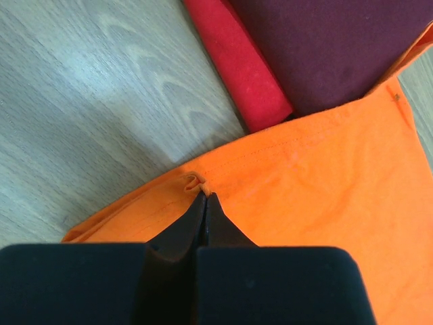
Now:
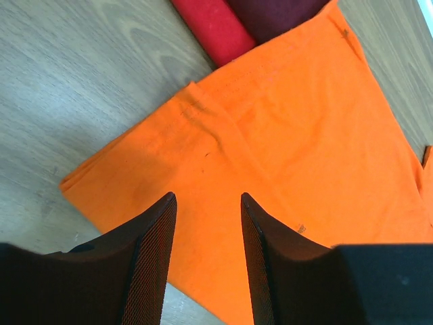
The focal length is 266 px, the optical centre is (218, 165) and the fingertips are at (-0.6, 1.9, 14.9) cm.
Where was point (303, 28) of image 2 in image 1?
[349, 106]
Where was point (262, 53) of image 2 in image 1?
[299, 126]
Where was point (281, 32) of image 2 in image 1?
[324, 107]
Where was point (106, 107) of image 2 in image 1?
[125, 160]
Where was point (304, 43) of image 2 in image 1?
[348, 119]
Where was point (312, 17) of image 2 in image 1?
[362, 97]
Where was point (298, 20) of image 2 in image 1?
[345, 97]
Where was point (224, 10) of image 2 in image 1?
[265, 75]
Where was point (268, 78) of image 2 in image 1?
[302, 151]
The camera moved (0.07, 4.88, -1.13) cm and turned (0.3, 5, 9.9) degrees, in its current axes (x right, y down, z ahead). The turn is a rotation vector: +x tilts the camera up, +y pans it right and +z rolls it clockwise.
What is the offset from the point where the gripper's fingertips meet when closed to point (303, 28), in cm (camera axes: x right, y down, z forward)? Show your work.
In image 1: (349, 106)
Lens distortion: small
With the camera's turn undone = (349, 106) rotated by (-0.3, -5, -9.9) degrees = (310, 91)
Parallax in y = 91 - 28 = 63 px
Pixels from centre = 91 - 165 = -74 px
Depth = (focal length × move down - pixels from centre × move ahead) / parallax = (266 × 4.88 - (-74) × (-1.13)) / 63 = (1298.08 - 83.62) / 63 = 1214.46 / 63 = 19.3 cm
Right of the camera = (x - centre x) × depth / focal length = (303 - 218) × 19.3 / 266 = 6.2 cm
Down from the camera = (y - centre y) × depth / focal length = (28 - 165) × 19.3 / 266 = -9.9 cm
Offset = (right, down, depth) - fingertips = (6.2, -9.9, 19.3) - (-0.6, 1.9, 14.9) = (6.8, -11.8, 4.4) cm
Between the fingers? no
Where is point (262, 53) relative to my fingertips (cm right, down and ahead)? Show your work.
In image 1: (299, 126)
Lens distortion: small
With the camera's turn undone = (299, 126) rotated by (-0.3, -5, -9.9) degrees = (267, 117)
Parallax in y = 117 - 53 = 64 px
Pixels from centre = 117 - 165 = -48 px
Depth = (focal length × move down - pixels from centre × move ahead) / parallax = (266 × 4.88 - (-48) × (-1.13)) / 64 = (1298.08 - 54.24) / 64 = 1243.84 / 64 = 19.4 cm
Right of the camera = (x - centre x) × depth / focal length = (262 - 218) × 19.4 / 266 = 3.2 cm
Down from the camera = (y - centre y) × depth / focal length = (53 - 165) × 19.4 / 266 = -8.2 cm
Offset = (right, down, depth) - fingertips = (3.2, -8.2, 19.4) - (-0.6, 1.9, 14.9) = (3.8, -10.1, 4.5) cm
Between the fingers? no
